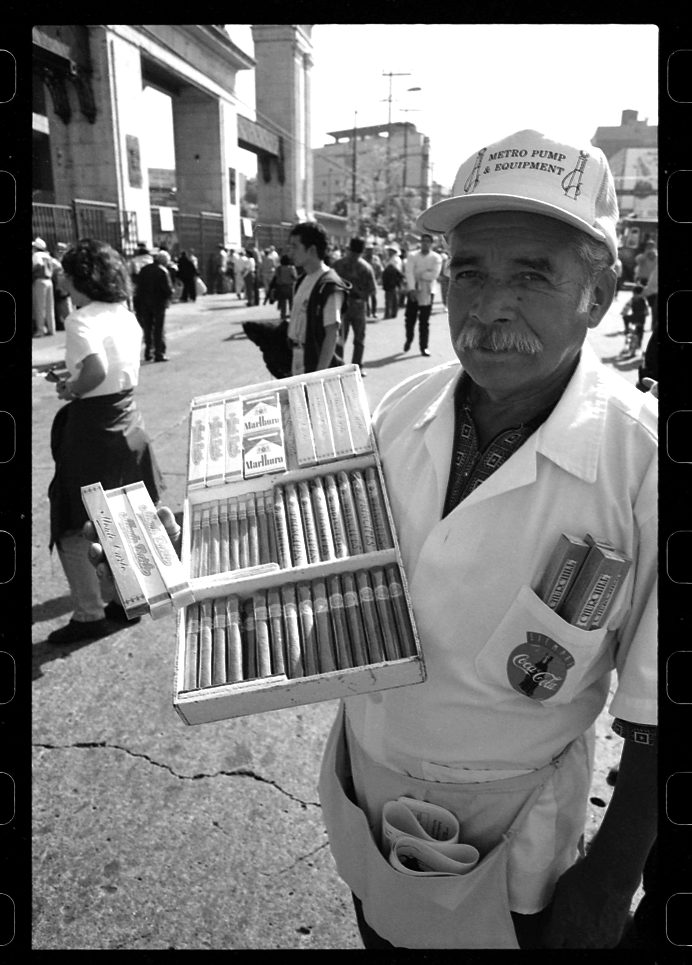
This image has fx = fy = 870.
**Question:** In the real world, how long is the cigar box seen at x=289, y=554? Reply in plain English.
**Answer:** Looks like 415 mm.

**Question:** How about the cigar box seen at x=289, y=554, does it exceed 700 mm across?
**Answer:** No.

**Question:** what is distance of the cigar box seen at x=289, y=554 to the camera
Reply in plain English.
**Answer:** I'd estimate 1118 mm.

